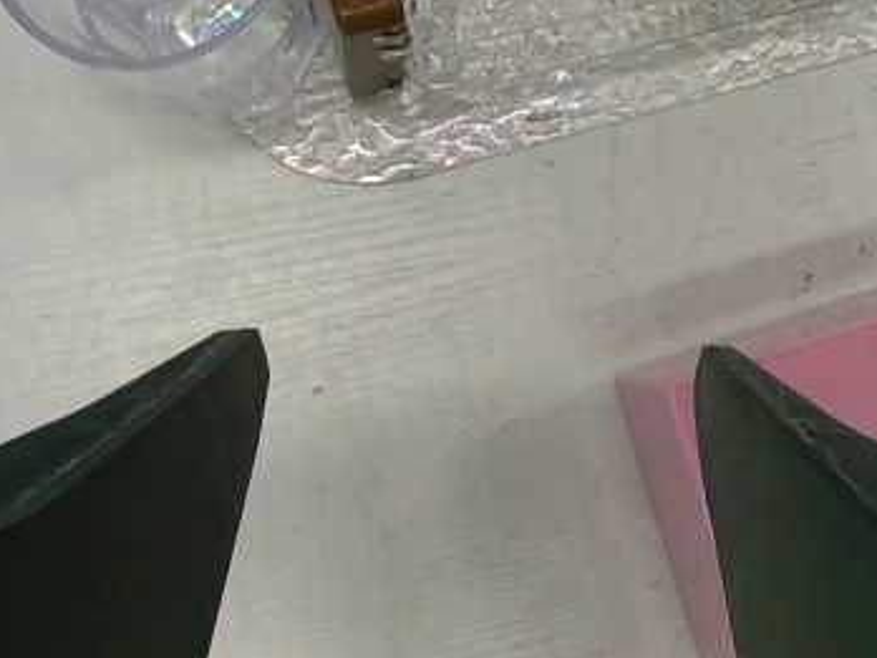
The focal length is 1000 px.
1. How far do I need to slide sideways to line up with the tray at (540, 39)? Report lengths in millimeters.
13 to the right
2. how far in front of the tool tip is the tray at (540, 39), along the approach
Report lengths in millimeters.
200
